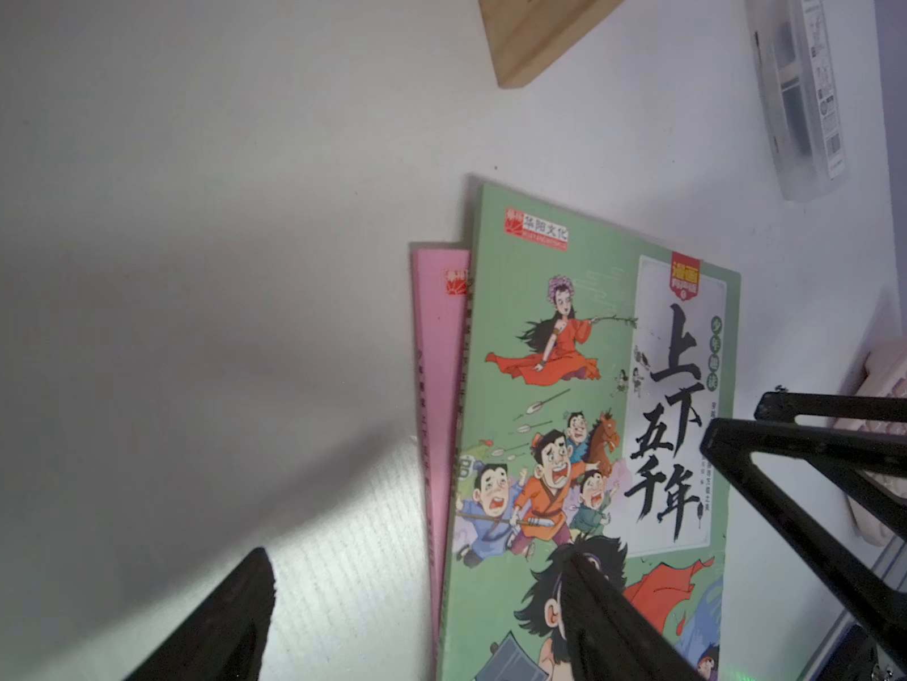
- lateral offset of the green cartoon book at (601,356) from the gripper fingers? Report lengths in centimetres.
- 8.2 cm to the right
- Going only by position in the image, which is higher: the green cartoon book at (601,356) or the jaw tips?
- the green cartoon book at (601,356)
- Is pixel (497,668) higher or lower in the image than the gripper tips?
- lower
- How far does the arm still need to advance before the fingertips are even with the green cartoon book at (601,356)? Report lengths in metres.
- 0.088 m
